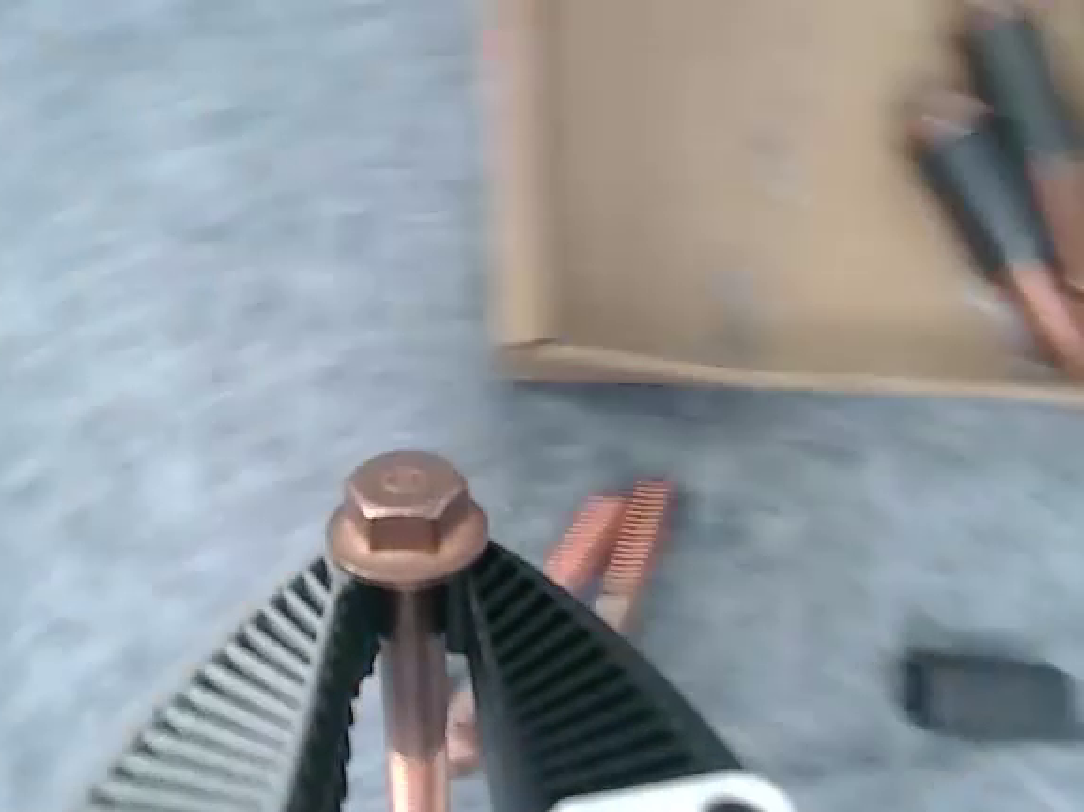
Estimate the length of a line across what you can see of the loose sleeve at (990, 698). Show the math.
Physical span ≈ 2.0 cm
Edges: (988, 740), (994, 650)
Apparent span = √((994 - 988)² + (740 - 650)²) = 90 px
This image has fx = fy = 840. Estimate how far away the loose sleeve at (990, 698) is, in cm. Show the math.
Distance = focal length · physical span / apparent span = 840 · 2.0 / 90 = 18.7 cm
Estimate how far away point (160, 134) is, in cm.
21.2
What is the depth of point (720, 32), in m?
0.211
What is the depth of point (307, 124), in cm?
21.0
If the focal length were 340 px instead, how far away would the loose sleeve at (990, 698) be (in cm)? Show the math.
Distance = focal length · physical span / apparent span = 340 · 2.0 / 90 = 7.6 cm
